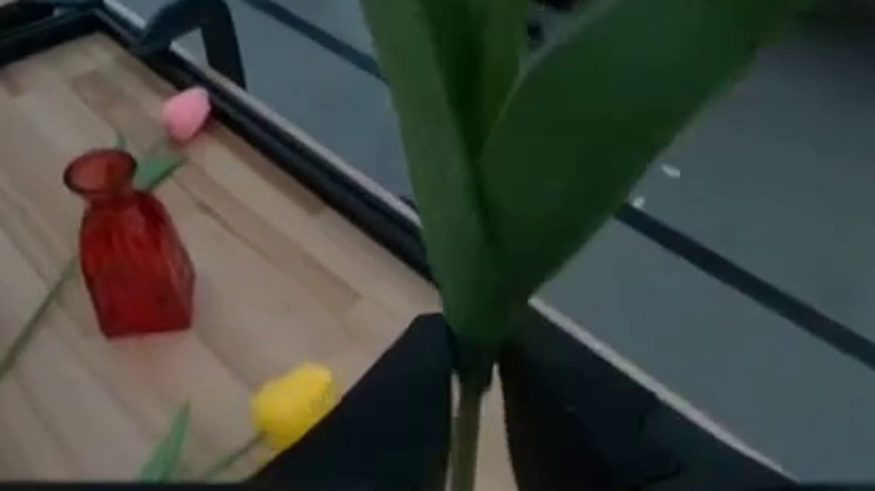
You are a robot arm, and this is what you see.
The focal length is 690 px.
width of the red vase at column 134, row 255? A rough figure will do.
Approximately 5 centimeters

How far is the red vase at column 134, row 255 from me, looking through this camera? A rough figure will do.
Approximately 38 centimeters

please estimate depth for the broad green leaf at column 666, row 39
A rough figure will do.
Approximately 8 centimeters

